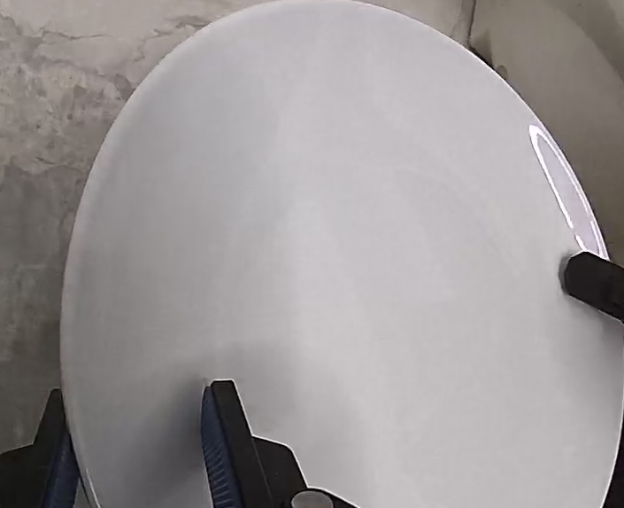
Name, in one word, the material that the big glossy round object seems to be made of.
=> Ceramic
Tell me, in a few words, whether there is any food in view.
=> No, there isn't any.
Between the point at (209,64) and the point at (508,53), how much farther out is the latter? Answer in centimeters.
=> 23.4 cm
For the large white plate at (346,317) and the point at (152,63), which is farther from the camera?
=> the point at (152,63)
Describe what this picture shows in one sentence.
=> A large, plain white plate with a shiny surface fills most of the view, with black gripper fingers around its edges and a mottled grey surface behind it.
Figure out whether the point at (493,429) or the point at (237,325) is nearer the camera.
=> the point at (237,325)
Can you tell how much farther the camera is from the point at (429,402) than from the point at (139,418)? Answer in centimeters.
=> 6.7 cm
